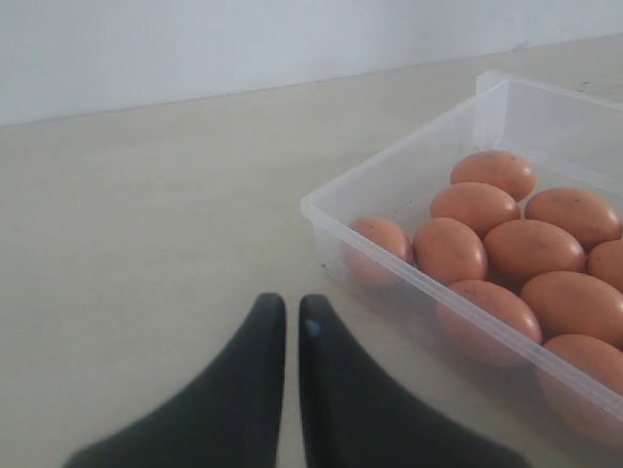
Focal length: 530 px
(1) Range to the spot at pixel (384, 397)?
Solution: Its depth is about 0.075 m.
(2) Quick one: depth of the spot at pixel (92, 312)?
Solution: It's roughly 0.372 m from the lens.
(3) Which of the spot at pixel (510, 109) and the spot at pixel (238, 99) is the camera farther from?
Solution: The spot at pixel (238, 99), by depth.
(4) Find the distance between the spot at pixel (459, 62) and the camera.
Solution: It's 0.661 m away.
(5) What's the range from the camera to the spot at pixel (176, 322)?
Solution: That's 0.359 m.
